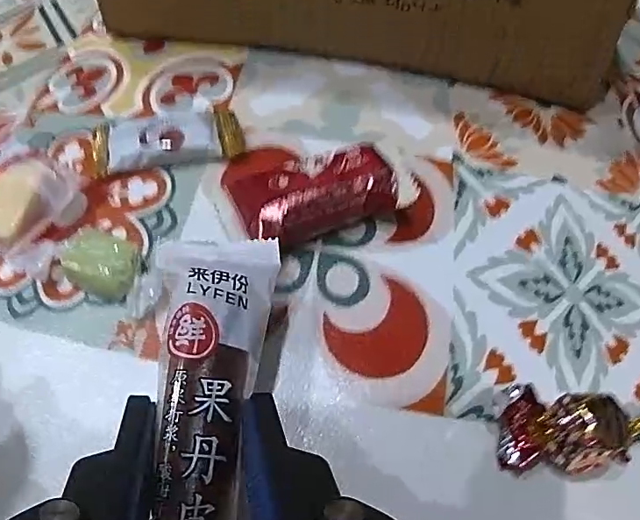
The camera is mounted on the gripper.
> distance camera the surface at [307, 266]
~6.8in
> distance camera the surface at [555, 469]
~5.6in
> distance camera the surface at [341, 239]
~7.0in
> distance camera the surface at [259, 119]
~8.1in
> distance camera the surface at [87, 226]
~6.4in
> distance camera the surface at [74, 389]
~5.7in
